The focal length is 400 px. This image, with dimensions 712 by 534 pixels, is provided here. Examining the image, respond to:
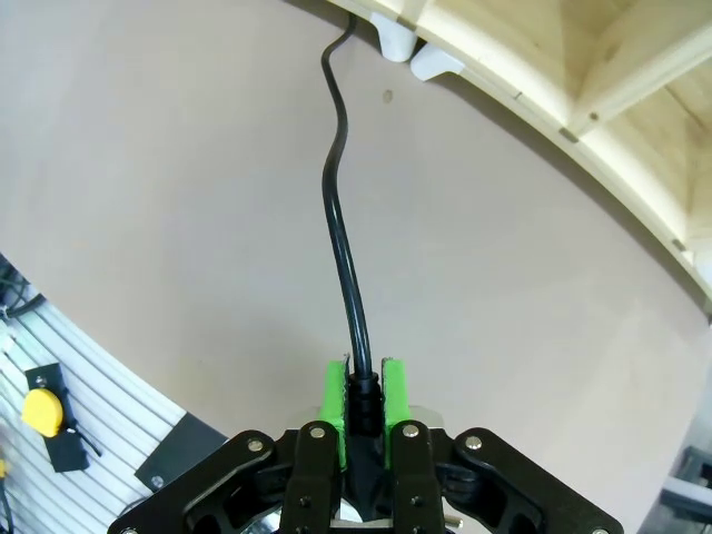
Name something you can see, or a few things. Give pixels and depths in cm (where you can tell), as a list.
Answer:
- wooden shelf (623, 124): 34.6 cm
- cable (335, 213)

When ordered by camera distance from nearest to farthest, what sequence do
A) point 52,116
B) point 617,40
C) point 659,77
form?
1. point 659,77
2. point 617,40
3. point 52,116

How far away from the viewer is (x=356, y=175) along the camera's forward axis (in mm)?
366

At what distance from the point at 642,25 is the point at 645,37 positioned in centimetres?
3.5

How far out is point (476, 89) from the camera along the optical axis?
397 millimetres

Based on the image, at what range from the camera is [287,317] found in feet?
1.13

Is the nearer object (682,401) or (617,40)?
(617,40)

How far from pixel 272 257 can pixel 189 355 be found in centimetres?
11.3

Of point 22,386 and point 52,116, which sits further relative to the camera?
point 22,386

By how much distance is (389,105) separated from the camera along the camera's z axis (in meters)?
0.38

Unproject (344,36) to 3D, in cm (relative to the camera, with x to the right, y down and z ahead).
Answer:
(-1.3, -25.7, 37.7)

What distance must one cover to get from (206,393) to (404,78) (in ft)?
1.19

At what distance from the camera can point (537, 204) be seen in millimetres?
394

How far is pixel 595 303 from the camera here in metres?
0.40

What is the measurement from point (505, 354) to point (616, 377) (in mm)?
164

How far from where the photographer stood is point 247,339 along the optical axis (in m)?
0.34

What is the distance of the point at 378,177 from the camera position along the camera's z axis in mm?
370

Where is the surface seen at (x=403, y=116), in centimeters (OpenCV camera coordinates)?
(4.7, -16.1, 38.0)
